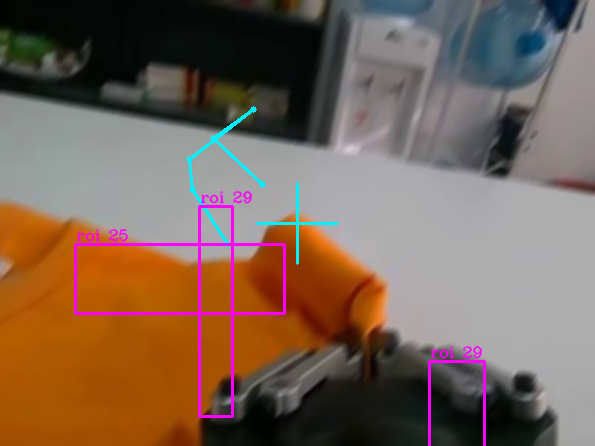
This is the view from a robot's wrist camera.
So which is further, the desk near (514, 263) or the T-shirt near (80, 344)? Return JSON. {"value": "desk"}
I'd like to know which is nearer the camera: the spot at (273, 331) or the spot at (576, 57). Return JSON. {"value": "spot at (273, 331)"}
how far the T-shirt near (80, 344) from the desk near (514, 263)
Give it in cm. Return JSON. {"value_cm": 36.2}
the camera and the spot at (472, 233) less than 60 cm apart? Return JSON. {"value": true}
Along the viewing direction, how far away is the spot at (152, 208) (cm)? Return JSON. {"value_cm": 40.1}
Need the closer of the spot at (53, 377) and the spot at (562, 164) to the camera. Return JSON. {"value": "spot at (53, 377)"}
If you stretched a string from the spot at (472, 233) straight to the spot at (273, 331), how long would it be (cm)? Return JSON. {"value_cm": 26.7}
